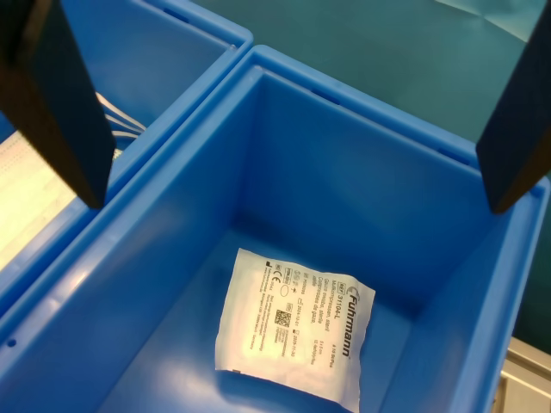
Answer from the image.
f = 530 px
blue bin in view	yes
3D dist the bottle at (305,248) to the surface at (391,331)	not in frame
d(the white square cotton packet at (296,323), the surface at (231,183))	8.6 centimeters
